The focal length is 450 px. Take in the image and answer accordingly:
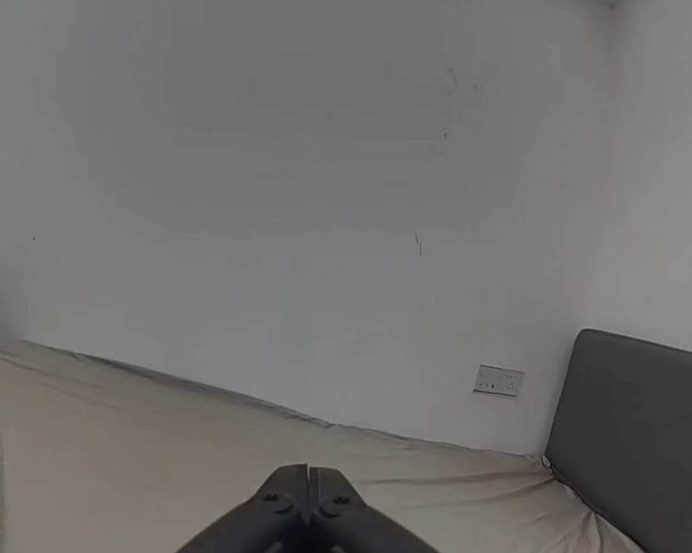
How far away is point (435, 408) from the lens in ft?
5.000

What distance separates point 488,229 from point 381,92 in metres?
0.599

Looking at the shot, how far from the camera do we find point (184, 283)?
4.792 feet

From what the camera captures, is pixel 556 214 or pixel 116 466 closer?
pixel 116 466

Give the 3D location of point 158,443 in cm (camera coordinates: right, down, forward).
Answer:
(-45.3, 41.0, 99.7)

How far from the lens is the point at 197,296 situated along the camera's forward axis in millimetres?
1464

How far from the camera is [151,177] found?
56.87 inches

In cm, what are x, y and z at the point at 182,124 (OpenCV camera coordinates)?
(-55.9, -53.0, 144.7)

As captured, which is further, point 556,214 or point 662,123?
point 556,214

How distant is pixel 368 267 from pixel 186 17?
1.139m

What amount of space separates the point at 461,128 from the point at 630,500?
1278mm

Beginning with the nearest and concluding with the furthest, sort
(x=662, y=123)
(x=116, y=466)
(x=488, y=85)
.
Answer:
(x=116, y=466) → (x=662, y=123) → (x=488, y=85)

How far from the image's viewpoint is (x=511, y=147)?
1.522 meters

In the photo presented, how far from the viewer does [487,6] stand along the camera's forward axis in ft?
4.963

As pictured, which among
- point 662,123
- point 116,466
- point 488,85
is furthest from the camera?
point 488,85

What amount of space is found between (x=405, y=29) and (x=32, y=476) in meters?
1.729

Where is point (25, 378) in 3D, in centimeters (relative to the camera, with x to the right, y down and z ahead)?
(-94.2, 30.2, 109.8)

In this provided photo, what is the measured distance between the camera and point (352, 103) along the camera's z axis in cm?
148.4

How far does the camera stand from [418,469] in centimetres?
122.6

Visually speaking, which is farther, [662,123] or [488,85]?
[488,85]

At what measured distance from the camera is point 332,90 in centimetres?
147.8

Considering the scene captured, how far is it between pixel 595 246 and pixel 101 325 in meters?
1.822

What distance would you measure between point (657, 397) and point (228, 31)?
1.783 meters
